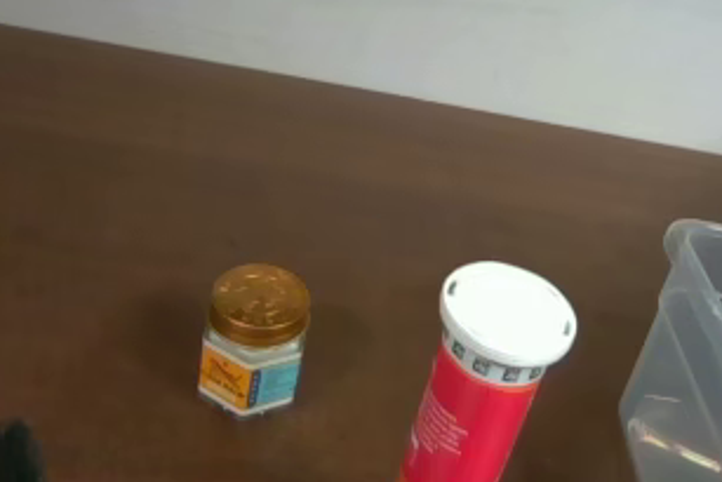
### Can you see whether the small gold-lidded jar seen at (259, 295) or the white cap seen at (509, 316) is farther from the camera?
small gold-lidded jar

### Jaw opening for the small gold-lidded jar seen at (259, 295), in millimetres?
39

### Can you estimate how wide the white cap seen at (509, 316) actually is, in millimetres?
32

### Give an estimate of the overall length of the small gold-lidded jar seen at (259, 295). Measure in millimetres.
61

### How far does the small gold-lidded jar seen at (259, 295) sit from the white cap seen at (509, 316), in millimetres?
147

